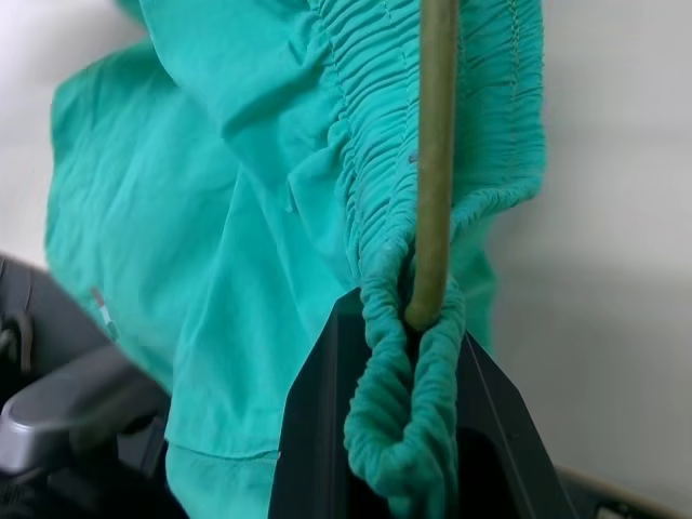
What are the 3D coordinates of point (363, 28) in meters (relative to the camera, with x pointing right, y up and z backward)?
(0.006, 0.059, -0.109)

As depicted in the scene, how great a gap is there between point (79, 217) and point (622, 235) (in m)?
0.274

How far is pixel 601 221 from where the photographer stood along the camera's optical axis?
0.159 metres

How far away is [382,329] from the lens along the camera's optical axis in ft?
0.208

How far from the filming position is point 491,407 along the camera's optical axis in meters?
0.063

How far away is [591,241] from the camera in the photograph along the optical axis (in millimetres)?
159

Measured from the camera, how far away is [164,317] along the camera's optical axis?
0.197 meters

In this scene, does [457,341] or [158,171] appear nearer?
[457,341]

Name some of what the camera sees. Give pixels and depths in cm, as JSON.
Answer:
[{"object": "waistband", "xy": [404, 399], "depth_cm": 6.0}]

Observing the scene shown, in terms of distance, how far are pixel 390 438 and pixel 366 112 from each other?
7.9 centimetres

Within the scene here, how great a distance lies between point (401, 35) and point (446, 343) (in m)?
0.080

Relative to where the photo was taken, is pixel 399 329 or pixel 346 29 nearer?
pixel 399 329

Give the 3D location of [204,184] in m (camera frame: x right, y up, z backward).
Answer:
(-0.059, 0.033, -0.186)

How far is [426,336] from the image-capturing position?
6.3cm

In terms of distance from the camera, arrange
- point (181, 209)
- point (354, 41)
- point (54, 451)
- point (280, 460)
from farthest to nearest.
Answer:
1. point (54, 451)
2. point (181, 209)
3. point (354, 41)
4. point (280, 460)

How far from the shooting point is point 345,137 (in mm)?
112

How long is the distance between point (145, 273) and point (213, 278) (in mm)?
61

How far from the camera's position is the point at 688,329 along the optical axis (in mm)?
144
